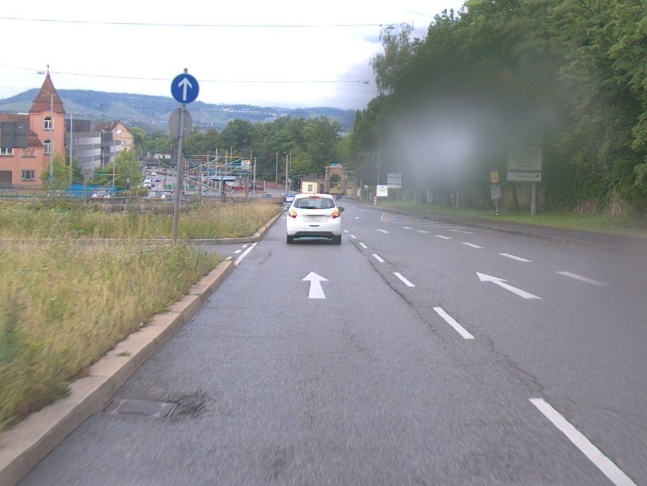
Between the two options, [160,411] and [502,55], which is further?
[502,55]

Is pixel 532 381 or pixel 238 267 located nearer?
pixel 532 381

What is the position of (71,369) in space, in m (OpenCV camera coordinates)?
(-1.73, 0.82, 6.94)

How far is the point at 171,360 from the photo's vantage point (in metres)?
9.13

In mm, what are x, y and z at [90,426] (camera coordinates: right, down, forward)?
(-1530, 1143, 6650)

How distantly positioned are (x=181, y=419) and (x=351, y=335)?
405 cm

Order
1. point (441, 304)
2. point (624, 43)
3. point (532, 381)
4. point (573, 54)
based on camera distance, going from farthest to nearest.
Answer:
point (573, 54)
point (624, 43)
point (441, 304)
point (532, 381)

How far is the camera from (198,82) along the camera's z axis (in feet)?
65.5

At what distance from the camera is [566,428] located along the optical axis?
6.54 metres

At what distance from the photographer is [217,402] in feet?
24.6

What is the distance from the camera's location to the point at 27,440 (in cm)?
571

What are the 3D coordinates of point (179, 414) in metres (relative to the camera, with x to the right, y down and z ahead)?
(-0.99, 1.13, 6.99)

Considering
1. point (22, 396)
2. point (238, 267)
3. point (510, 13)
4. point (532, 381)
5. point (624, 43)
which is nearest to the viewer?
point (22, 396)

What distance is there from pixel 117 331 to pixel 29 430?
3226 mm

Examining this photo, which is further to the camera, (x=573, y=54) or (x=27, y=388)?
(x=573, y=54)

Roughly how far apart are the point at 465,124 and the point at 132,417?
211 feet

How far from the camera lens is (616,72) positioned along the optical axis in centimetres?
3683

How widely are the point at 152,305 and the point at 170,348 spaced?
53.9 inches

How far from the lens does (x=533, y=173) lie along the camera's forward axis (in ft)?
188

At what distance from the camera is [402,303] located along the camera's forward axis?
13791mm

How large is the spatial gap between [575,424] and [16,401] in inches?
141

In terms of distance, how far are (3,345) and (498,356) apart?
16.4 ft

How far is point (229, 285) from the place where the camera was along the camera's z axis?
16.2 metres
